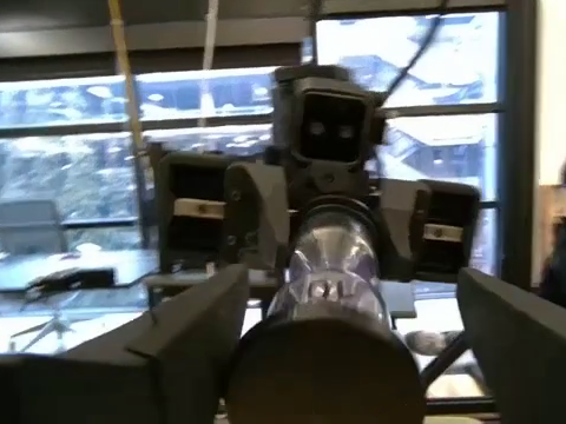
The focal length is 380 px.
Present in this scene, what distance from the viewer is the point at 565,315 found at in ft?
0.227

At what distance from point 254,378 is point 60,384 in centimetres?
5.0

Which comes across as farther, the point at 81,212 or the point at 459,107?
the point at 81,212

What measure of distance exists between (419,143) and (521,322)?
3.509 meters

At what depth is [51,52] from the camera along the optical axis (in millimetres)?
3272

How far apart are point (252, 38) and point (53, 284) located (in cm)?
231.3

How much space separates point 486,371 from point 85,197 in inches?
159.10

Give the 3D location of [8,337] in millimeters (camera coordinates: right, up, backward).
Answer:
(-2200, -1014, -3244)

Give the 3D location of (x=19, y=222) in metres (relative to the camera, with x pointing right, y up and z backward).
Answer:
(-2.121, -0.082, -3.257)

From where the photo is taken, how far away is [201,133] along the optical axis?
3.432 meters

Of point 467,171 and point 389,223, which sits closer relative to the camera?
point 389,223

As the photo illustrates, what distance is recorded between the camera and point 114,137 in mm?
3577

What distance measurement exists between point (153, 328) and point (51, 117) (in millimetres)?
4158

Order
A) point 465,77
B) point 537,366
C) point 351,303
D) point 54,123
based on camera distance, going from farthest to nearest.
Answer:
point 54,123 > point 465,77 > point 351,303 > point 537,366

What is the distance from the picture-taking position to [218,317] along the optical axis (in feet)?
0.276

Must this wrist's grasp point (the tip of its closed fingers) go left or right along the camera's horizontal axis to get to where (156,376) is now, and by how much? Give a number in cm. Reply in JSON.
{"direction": "left", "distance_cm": 3.9}

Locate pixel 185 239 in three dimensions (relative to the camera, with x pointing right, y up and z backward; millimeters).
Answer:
(-55, -16, -223)

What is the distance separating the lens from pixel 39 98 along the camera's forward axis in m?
3.560

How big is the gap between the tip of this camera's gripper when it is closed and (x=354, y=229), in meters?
0.052

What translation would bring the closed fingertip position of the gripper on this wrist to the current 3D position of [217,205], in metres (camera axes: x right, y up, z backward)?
(-0.057, 0.024, -0.115)

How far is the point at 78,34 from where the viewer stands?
322.1cm

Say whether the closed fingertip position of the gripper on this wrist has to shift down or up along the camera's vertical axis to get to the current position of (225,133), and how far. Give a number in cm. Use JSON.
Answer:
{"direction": "up", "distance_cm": 70.6}

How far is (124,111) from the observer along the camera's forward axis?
351.8 centimetres

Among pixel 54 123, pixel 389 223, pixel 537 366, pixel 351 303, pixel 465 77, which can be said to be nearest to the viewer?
pixel 537 366

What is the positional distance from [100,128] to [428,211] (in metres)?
3.839

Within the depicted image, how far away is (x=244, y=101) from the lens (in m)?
3.359
